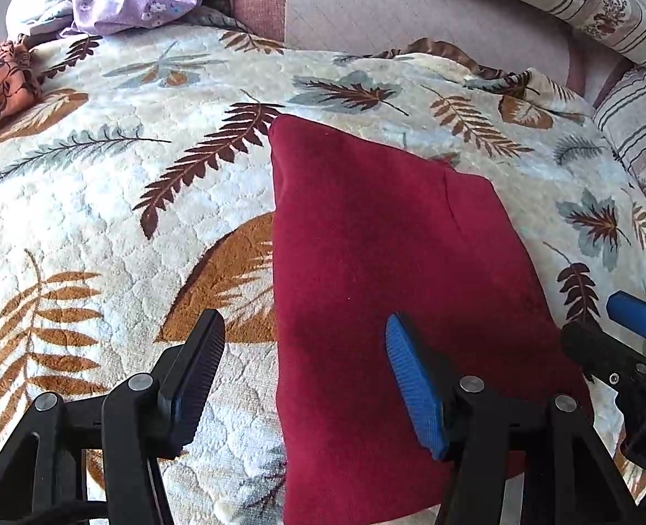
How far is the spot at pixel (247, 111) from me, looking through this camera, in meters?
Close to 0.342m.
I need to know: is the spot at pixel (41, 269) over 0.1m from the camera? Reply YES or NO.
YES
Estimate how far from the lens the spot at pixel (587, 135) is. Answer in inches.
It's 19.5in away.
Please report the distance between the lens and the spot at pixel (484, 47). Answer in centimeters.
The spot at pixel (484, 47) sits about 49.9cm away.
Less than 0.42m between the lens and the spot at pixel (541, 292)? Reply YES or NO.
YES
